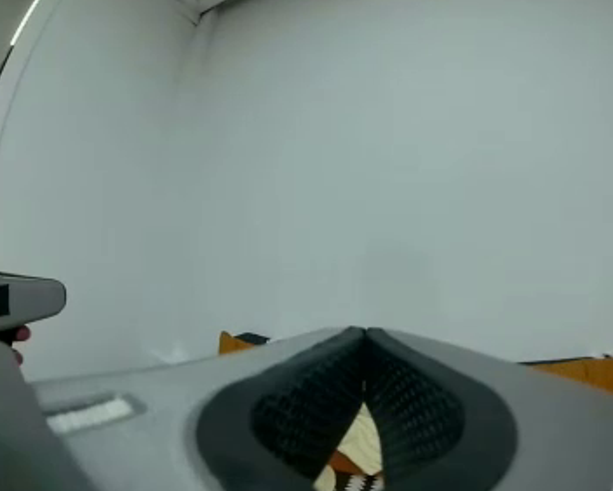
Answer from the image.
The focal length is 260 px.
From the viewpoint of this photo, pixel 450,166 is 82.2 centimetres away.
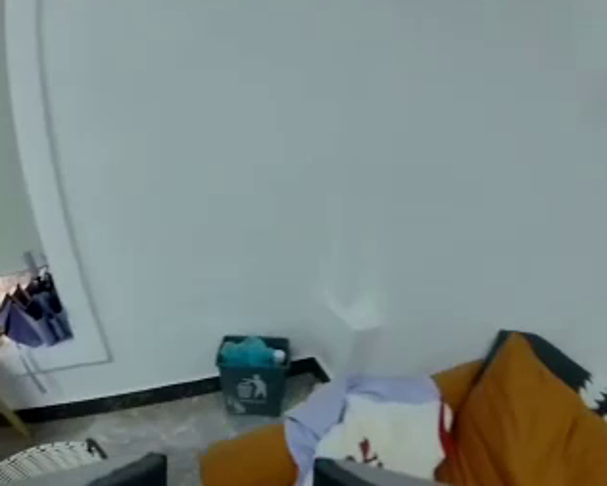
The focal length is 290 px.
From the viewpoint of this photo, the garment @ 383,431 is 40.6 centimetres away.
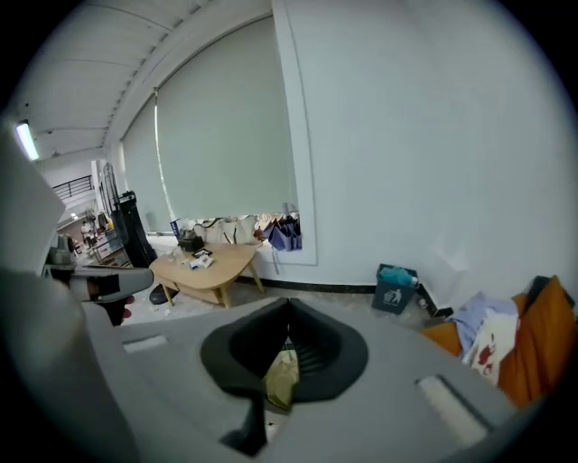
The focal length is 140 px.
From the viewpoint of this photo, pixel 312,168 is 74.2 centimetres away.
